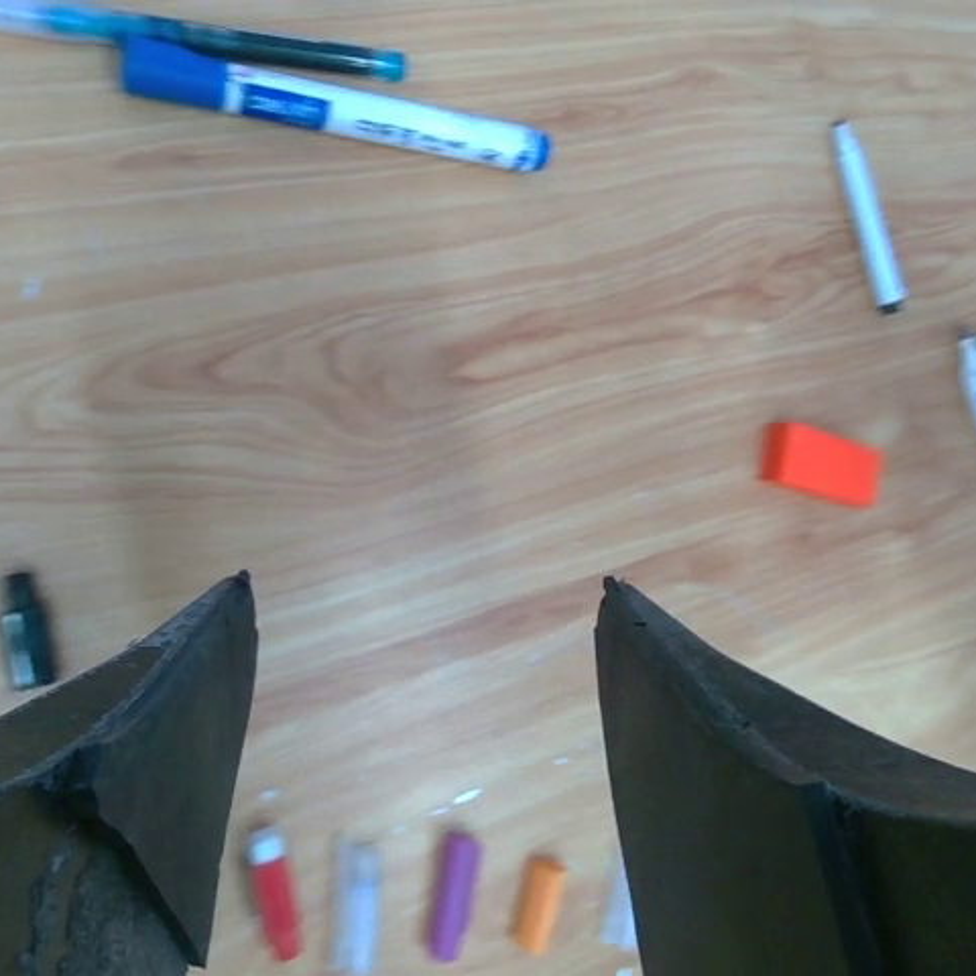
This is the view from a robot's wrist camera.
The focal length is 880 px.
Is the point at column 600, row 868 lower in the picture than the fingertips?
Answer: Yes.
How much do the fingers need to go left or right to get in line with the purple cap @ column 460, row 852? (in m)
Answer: Right: 0.009 m.
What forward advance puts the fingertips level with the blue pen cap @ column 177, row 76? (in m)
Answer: 0.188 m.
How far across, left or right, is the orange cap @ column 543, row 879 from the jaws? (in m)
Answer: Right: 0.039 m.
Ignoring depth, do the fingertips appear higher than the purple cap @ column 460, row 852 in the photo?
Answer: Yes.
